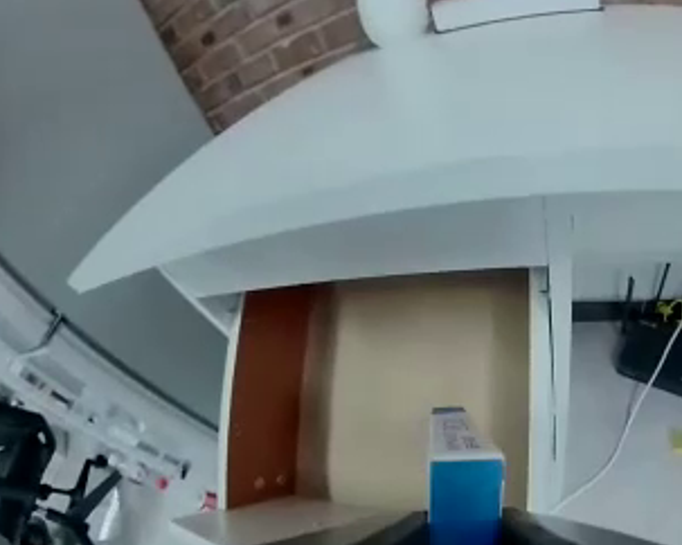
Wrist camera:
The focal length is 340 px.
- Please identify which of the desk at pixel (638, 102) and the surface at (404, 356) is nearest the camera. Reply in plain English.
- The desk at pixel (638, 102) is in front.
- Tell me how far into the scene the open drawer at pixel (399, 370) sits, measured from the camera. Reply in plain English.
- Somewhere near 0.355m.
